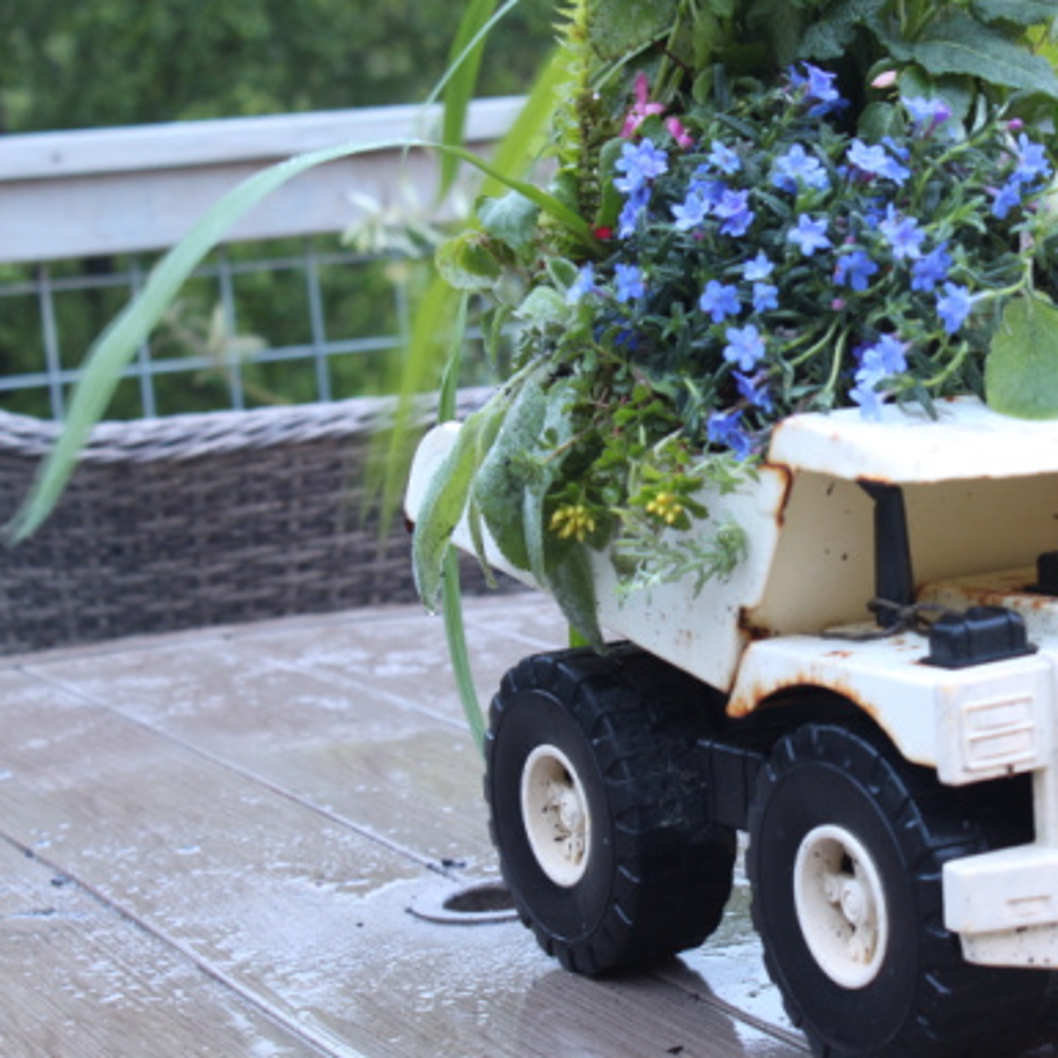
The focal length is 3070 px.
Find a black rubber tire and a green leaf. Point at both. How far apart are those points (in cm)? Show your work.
Black rubber tire: pixel (625, 803), depth ≈ 117.9 cm
Green leaf: pixel (512, 476), depth ≈ 118.6 cm
Gap across the image ≈ 13.3 cm
Depth gap = 118.6 - 117.9 = 0.7 cm
Straight-line distance = sqrt(gap across the image^2 + depth gap^2) = sqrt(13.3^2 + 0.7^2) = 13.3 cm
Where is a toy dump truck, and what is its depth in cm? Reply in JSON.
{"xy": [993, 718], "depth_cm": 102.6}
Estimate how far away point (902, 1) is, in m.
1.175
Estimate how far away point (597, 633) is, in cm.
121.9
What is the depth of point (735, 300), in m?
1.107
